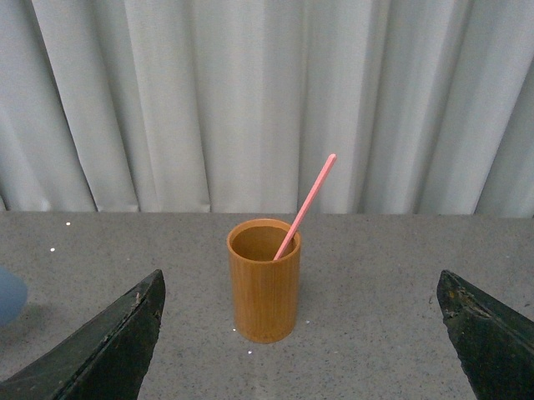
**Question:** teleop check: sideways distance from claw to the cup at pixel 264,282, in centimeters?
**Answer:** 1.2 centimeters to the left

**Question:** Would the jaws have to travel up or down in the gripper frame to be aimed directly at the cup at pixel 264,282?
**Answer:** down

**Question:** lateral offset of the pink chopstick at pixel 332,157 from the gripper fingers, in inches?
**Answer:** 2.4 inches to the right

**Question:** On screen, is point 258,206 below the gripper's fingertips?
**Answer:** no

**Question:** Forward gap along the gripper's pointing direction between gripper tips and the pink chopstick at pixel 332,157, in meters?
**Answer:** 0.258 meters

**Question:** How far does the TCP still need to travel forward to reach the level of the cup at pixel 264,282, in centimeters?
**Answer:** 18.4 centimeters

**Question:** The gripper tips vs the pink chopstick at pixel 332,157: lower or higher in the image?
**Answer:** lower

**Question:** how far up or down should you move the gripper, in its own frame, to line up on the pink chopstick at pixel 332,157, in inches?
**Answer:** 2.6 inches down

